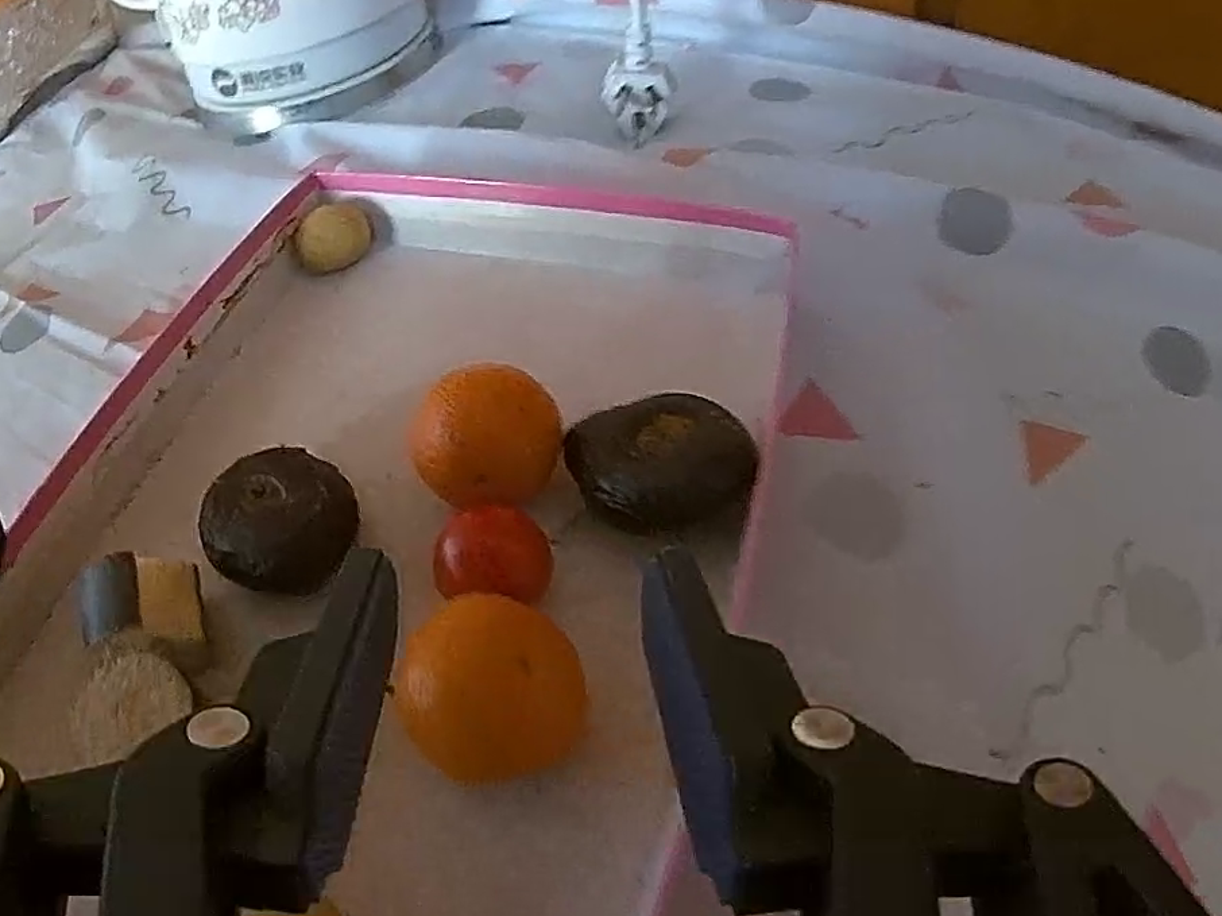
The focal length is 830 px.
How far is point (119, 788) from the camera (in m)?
0.065
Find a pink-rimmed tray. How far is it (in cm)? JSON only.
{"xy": [755, 493], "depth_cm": 18.6}
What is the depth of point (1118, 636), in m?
0.175
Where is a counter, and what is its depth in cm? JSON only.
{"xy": [1144, 378], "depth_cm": 23.7}
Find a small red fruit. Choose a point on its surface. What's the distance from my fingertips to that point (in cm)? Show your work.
Where the fingertips would meet: at (523, 575), depth ≈ 12.9 cm
Small red fruit: at (490, 553), depth ≈ 18.8 cm
Forward = object depth − fingertip depth = 18.8 − 12.9 = 5.9 cm
Right of the fingertips ≈ -0.7 cm
Down from the fingertips ≈ 1.1 cm
Total distance = √(forward² + right² + down²) = √(5.9² + (-0.7)² + 1.1²) = 6.0 cm
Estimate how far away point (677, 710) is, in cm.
9.2
